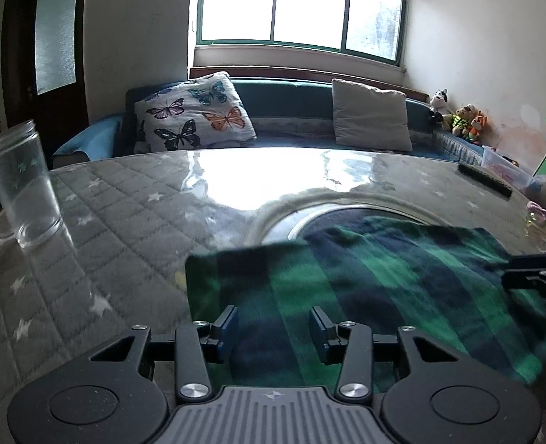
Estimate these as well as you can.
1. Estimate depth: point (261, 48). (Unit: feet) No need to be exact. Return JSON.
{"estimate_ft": 7}
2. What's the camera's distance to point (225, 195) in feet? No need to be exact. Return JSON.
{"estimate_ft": 1}
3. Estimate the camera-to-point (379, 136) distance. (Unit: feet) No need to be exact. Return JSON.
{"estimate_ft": 6}
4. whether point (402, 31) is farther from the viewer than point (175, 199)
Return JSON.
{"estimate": true}
